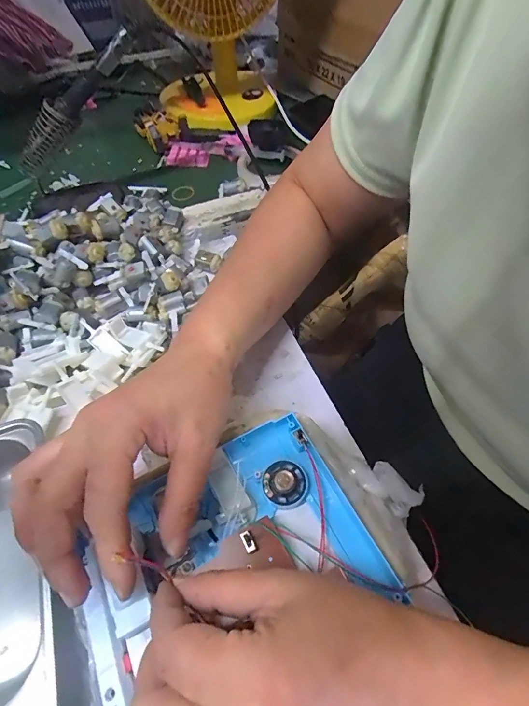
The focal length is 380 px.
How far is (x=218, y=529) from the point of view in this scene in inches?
9.50

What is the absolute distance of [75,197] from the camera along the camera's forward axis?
0.485 m

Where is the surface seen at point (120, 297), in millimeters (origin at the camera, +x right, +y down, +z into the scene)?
(-147, -56, 388)

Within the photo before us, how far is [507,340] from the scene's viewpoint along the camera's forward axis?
20.3 cm

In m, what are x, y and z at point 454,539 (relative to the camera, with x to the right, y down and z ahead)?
(0.181, 0.177, 0.363)

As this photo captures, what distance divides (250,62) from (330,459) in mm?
772

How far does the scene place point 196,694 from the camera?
5.61 inches

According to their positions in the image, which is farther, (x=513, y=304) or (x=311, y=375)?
(x=311, y=375)

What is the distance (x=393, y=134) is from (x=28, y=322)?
13.20 inches

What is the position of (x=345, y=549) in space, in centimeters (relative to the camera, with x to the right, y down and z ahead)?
(5.0, 12.1, 23.4)

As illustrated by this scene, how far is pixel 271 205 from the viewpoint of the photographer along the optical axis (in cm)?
33.3

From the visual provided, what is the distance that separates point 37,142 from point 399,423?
509 millimetres

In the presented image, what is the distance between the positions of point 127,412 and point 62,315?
21.3 cm

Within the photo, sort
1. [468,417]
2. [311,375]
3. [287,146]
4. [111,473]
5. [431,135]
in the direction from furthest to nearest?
[287,146], [311,375], [468,417], [431,135], [111,473]

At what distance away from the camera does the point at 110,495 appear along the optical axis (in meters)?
0.180

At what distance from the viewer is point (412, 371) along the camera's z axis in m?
0.441

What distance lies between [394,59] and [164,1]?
40.1cm

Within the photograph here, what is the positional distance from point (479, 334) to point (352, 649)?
6.63 inches

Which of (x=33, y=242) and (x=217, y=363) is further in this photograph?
(x=33, y=242)

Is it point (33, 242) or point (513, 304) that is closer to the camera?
point (513, 304)

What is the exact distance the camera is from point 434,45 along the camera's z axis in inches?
8.34

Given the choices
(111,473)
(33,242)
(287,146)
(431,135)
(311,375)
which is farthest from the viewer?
(287,146)

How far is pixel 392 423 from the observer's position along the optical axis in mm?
440
